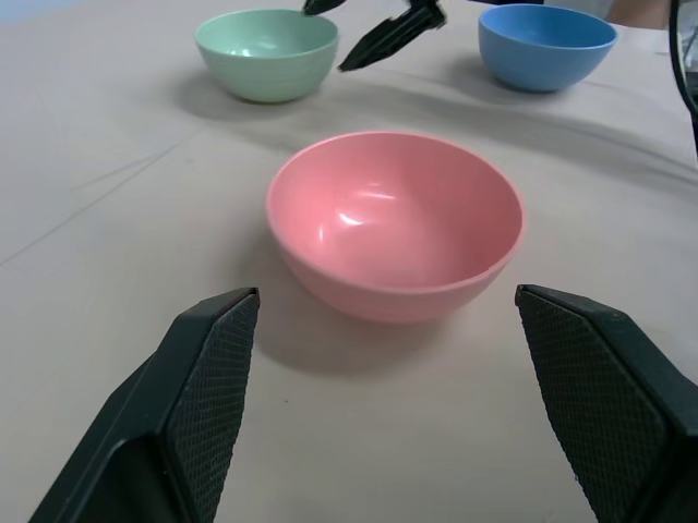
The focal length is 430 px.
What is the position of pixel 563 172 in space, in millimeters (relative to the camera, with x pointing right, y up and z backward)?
(172, 73, -343)

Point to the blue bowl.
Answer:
(546, 44)

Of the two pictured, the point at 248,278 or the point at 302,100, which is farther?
the point at 302,100

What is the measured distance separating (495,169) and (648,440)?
0.650 feet

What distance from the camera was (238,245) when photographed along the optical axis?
27.0cm

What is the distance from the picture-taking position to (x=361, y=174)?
10.89 inches

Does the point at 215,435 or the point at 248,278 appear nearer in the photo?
the point at 215,435

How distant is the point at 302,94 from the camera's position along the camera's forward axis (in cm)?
39.6

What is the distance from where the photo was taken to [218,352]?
0.244ft

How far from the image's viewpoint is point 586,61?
39.2 cm

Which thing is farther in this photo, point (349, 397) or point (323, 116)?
point (323, 116)

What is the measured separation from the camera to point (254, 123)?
14.75 inches

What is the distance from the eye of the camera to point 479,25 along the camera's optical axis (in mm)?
423

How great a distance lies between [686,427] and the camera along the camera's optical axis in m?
0.055

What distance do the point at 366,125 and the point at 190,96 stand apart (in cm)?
17.4

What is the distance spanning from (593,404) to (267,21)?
470 millimetres

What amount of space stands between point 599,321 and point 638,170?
0.348m

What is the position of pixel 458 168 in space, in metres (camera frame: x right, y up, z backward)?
(0.065, 0.057, -0.257)
